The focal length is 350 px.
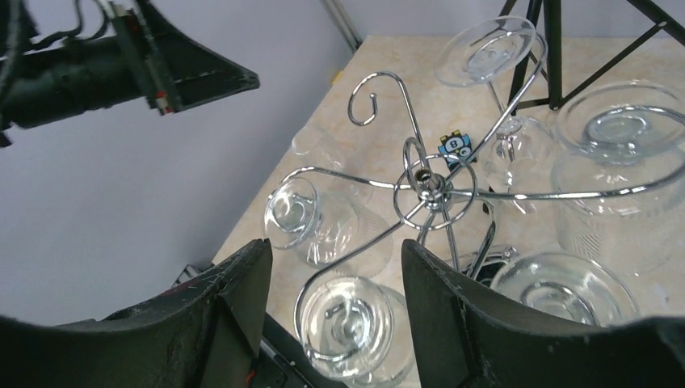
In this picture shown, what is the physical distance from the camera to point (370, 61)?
86.8 centimetres

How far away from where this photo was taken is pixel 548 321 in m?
0.067

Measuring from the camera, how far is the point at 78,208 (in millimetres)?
632

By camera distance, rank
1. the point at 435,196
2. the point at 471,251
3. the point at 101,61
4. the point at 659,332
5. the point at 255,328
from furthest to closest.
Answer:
1. the point at 471,251
2. the point at 101,61
3. the point at 435,196
4. the point at 255,328
5. the point at 659,332

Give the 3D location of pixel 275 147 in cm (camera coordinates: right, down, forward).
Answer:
(-17.2, -12.5, 90.0)

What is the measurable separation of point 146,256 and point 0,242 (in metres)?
0.234

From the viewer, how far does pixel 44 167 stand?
57.8 centimetres

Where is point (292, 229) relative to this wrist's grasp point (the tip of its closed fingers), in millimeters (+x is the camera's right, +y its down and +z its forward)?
(-33, 4, 109)

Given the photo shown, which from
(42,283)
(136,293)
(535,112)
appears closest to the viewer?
(535,112)

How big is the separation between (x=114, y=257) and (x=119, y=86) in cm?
53.0

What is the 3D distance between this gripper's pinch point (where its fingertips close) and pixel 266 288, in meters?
0.032

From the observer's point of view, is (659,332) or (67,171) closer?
(659,332)

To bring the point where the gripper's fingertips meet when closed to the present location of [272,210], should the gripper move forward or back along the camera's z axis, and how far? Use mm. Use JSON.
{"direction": "forward", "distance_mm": 121}

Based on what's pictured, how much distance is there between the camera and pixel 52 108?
29.5cm

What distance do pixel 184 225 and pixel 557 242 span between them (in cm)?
72.2

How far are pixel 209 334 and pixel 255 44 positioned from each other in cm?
80.7

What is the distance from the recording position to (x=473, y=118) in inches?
25.06

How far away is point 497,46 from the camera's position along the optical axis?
0.242 m

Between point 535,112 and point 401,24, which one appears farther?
point 401,24

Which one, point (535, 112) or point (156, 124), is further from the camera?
point (156, 124)

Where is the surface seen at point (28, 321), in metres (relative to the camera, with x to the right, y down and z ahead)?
(-0.570, 0.227, 0.627)

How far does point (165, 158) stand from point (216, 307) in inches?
28.31

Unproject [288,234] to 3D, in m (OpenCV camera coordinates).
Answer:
(-0.040, 0.028, 0.259)

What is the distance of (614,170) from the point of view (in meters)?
0.171

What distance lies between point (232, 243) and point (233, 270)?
0.730 meters

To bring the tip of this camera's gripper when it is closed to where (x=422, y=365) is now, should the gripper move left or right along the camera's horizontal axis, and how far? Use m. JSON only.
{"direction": "right", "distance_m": 0.029}

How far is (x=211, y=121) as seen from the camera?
2.491 feet
